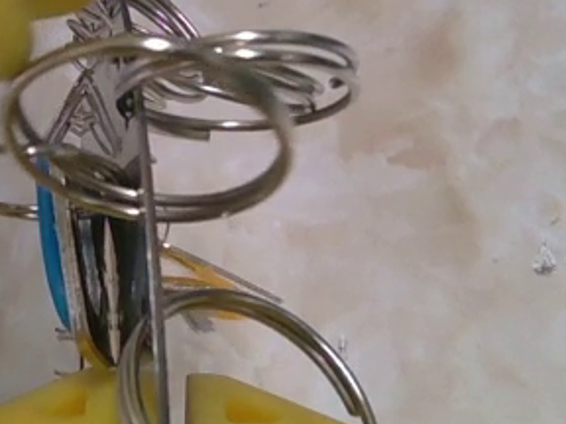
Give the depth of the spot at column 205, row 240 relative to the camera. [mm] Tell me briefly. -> In camera coordinates, the spot at column 205, row 240 has a depth of 300 mm.
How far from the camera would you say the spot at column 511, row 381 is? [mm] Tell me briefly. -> Measured from the camera, the spot at column 511, row 381 is 251 mm away.
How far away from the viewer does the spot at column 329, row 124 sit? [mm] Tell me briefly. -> The spot at column 329, row 124 sits 298 mm from the camera.
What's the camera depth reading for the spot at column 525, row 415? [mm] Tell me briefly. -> The depth of the spot at column 525, row 415 is 247 mm.
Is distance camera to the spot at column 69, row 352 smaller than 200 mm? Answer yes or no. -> no
